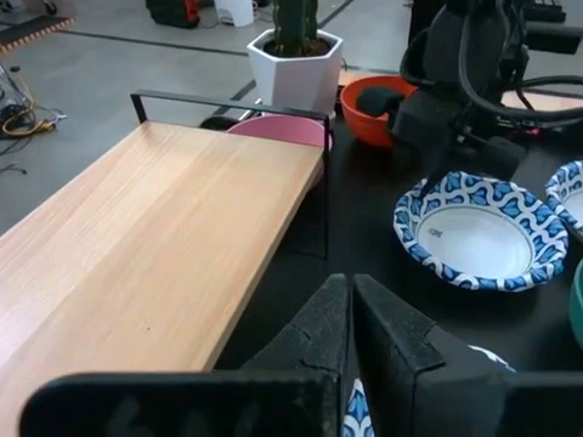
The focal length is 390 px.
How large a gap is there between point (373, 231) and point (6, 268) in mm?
367

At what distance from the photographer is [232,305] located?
24.7 cm

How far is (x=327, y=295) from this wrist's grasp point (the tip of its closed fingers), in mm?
22

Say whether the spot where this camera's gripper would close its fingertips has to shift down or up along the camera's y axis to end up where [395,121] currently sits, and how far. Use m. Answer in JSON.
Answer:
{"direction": "up", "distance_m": 0.116}

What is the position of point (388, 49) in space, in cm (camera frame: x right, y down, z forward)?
(75.4, -132.0, 302.7)

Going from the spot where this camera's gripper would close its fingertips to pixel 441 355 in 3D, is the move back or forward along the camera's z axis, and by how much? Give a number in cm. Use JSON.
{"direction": "back", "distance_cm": 4.7}

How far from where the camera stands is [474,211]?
495mm

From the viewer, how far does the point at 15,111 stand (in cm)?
264.2

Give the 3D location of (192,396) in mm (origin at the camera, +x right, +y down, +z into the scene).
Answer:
(-9, 16, 35)

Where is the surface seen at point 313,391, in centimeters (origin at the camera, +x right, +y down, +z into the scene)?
(0.2, 1.5, 3.5)

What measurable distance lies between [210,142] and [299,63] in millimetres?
251

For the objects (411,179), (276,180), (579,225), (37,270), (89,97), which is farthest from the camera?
(89,97)

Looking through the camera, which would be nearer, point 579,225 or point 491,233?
point 579,225

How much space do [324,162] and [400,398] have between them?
1.045 ft

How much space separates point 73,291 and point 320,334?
0.243 m

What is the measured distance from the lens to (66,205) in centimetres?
32.3

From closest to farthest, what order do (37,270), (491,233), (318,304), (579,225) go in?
(318,304)
(37,270)
(579,225)
(491,233)

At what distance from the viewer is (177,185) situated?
1.112 ft

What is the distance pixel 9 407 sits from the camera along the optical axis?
0.209 m

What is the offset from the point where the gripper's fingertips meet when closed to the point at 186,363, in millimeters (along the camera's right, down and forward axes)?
(-75, 61, 113)

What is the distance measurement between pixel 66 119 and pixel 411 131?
2.739 m

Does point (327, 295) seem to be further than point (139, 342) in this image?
No

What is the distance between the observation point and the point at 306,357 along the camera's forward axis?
61 millimetres

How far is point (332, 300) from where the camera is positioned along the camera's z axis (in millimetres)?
85

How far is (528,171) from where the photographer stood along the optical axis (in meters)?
0.561

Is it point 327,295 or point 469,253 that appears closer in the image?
point 327,295

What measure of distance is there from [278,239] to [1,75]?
3.354 m
